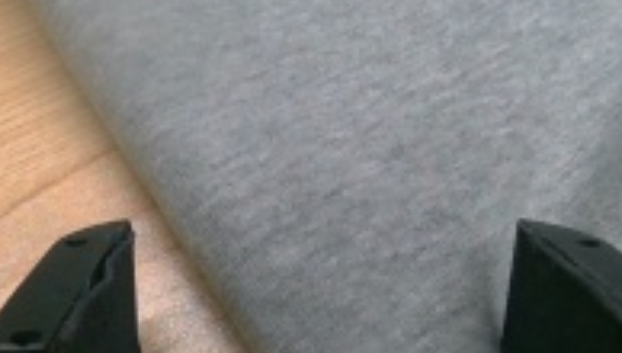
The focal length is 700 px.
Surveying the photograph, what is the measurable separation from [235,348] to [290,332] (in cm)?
1.3

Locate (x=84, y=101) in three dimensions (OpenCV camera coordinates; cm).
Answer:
(-4.2, -1.4, 12.9)

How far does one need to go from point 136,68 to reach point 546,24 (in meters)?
0.074

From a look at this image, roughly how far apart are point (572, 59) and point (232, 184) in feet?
0.214

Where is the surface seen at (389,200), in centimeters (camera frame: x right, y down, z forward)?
(1.1, 0.4, 10.2)

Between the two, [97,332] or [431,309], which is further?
[431,309]

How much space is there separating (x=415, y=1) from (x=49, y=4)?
0.067 metres

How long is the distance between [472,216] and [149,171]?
0.157ft

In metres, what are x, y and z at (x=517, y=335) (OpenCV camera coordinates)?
(0.026, 0.020, 0.089)

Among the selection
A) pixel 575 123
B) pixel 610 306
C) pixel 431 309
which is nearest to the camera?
pixel 610 306

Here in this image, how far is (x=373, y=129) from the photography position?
4.34 inches

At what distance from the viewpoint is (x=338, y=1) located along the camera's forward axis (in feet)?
0.434

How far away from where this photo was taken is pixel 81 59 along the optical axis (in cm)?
11.7

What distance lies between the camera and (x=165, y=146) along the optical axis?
104mm

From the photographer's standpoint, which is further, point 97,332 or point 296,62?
point 296,62

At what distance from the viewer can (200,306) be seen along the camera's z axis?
101 millimetres

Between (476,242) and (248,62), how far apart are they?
0.047 meters

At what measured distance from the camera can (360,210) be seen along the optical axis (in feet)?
0.331

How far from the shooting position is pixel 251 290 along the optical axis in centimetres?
9.3

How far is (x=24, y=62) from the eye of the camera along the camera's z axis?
13.7 cm

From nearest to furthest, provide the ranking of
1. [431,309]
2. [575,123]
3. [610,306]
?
[610,306] → [431,309] → [575,123]

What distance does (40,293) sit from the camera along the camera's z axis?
0.237ft

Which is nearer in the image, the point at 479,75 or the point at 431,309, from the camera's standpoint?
the point at 431,309
